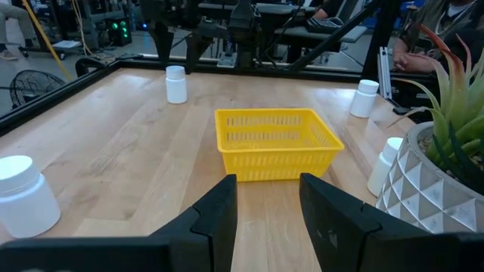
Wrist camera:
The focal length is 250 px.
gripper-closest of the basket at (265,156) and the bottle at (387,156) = the basket
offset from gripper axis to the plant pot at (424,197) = right: 105 millimeters, down: 33 millimeters
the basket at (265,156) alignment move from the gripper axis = right: 14 millimeters, down: 63 millimeters
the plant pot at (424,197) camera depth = 155 millimeters
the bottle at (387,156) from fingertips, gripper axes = right: 154 millimeters, down: 59 millimeters, forward: 160 millimeters
